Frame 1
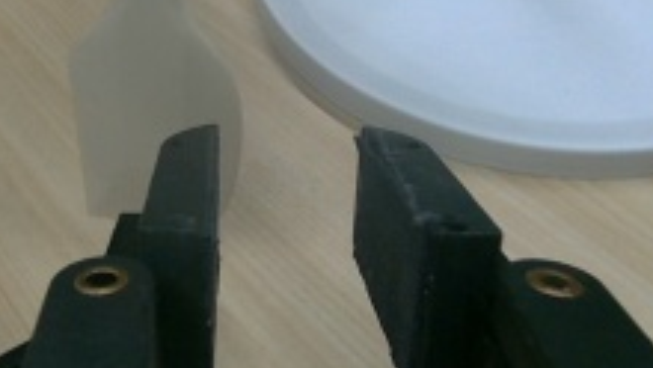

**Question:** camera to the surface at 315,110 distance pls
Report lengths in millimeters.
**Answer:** 216

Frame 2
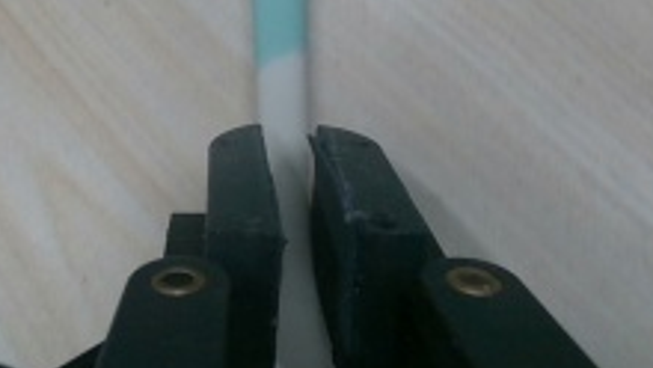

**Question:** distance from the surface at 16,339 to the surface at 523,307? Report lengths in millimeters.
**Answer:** 87

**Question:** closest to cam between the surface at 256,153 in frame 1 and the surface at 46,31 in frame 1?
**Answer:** surface at 256,153 in frame 1

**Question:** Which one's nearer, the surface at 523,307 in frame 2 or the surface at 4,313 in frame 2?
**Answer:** surface at 523,307 in frame 2

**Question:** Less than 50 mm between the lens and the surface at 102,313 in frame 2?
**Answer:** No

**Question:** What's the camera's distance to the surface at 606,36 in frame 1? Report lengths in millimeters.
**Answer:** 223

